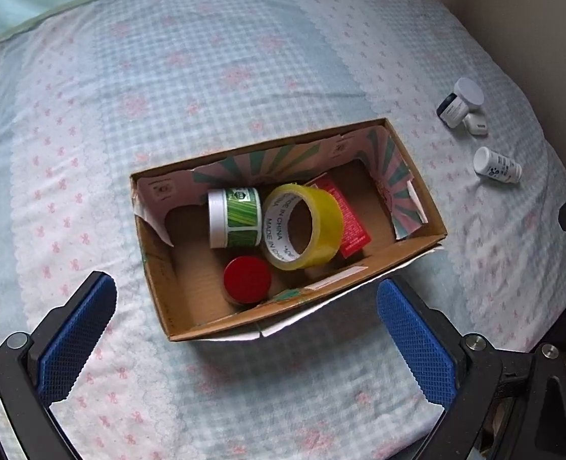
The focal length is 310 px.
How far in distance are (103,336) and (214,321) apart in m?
0.146

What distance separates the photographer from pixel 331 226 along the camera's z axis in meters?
0.334

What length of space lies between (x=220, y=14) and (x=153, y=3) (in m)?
0.152

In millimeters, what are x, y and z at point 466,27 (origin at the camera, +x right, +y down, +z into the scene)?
(662, -654, 760)

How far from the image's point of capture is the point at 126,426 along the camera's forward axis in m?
0.294

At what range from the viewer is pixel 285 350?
356mm

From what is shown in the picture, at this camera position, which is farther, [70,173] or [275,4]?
[275,4]

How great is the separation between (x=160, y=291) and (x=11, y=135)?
409 mm

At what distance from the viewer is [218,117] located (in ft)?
1.401

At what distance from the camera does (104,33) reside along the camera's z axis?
438 millimetres

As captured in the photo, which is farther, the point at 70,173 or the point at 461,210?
the point at 461,210

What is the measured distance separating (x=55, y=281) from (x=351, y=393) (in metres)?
0.406

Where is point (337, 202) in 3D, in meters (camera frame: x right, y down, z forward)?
(0.062, -0.031, 0.354)

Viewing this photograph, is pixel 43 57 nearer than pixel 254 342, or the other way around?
pixel 254 342

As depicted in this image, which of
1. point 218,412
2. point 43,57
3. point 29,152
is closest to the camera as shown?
point 218,412

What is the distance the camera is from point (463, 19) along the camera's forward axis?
75.1 cm

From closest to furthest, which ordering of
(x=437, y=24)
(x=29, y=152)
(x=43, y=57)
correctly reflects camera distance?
(x=29, y=152) → (x=43, y=57) → (x=437, y=24)

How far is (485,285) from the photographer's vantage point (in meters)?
0.420

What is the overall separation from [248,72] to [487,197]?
0.475 metres

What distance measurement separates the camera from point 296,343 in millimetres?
361

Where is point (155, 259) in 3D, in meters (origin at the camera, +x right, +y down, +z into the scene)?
(-0.127, 0.032, 0.294)

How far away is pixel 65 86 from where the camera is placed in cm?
39.8

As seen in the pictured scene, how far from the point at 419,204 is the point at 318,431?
0.304 meters
